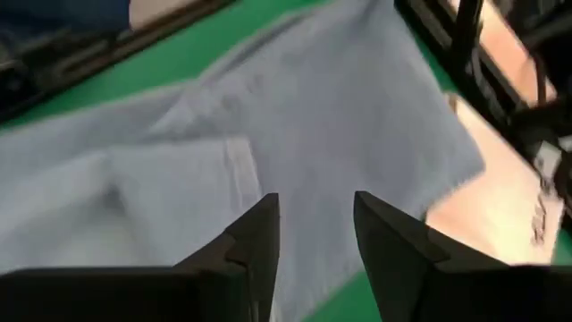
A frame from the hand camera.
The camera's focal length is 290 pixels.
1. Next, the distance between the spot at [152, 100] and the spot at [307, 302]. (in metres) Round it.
About 0.22 m.
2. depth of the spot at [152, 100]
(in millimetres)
I'd estimate 231 mm.
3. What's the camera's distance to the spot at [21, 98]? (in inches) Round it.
Roughly 8 in from the viewpoint.
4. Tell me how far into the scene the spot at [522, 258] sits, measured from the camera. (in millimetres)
Approximately 348 mm.
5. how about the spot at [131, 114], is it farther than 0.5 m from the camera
no
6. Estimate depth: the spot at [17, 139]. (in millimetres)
Close to 198 mm.
